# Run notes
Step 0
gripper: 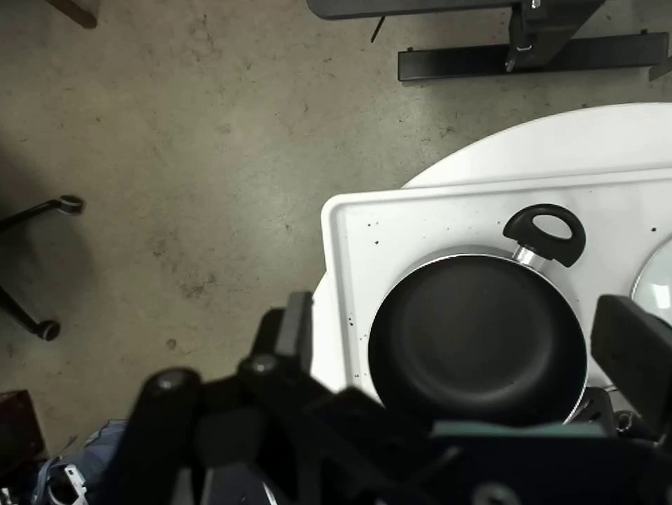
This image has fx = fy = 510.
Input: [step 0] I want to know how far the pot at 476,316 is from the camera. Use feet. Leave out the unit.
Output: 2.3
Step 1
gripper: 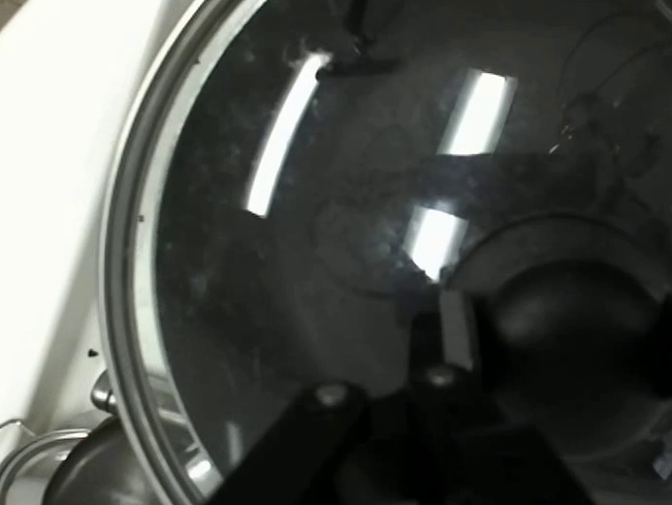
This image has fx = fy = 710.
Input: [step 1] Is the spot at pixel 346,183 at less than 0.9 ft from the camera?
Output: yep
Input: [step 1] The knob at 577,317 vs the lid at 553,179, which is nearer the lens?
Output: knob
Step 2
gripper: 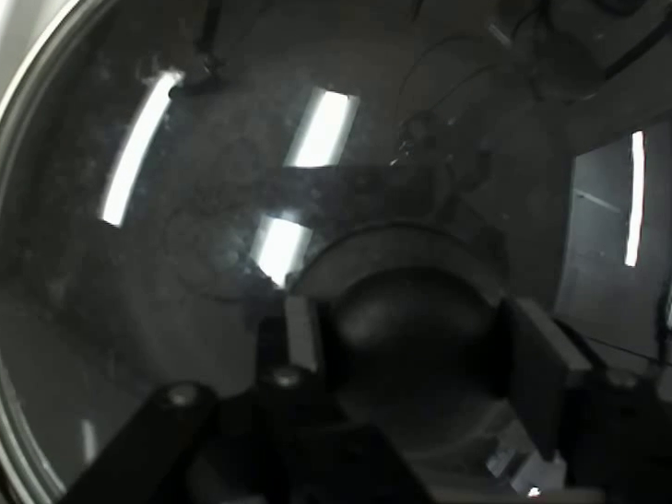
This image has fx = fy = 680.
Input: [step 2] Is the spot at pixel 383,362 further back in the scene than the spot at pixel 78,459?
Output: nope
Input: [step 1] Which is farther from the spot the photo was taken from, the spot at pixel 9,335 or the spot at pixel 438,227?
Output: spot at pixel 9,335
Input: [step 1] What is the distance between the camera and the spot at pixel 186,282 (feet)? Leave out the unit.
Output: 0.7
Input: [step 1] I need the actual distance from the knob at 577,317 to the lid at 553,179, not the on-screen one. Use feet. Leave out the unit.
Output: 0.2
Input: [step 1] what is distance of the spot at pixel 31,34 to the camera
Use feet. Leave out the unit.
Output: 1.1
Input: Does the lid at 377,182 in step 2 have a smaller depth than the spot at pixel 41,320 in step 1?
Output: yep
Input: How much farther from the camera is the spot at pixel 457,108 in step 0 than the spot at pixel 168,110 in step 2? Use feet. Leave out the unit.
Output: 4.0
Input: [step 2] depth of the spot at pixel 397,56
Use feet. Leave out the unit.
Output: 0.7
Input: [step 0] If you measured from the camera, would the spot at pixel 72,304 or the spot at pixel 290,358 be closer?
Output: spot at pixel 290,358
